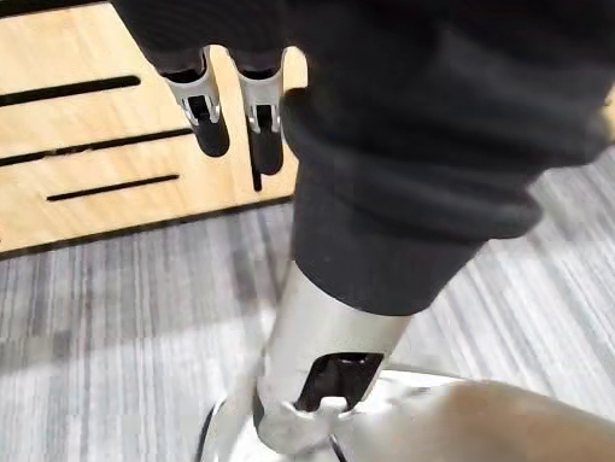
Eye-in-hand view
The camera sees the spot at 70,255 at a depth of twenty-six inches.
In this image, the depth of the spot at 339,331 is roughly five inches.
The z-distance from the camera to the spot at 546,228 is twenty-nine inches.
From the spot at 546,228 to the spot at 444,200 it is thirty-one inches.
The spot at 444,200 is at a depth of three inches.
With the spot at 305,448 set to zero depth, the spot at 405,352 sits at sixteen inches.
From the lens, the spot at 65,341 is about twenty-three inches away.
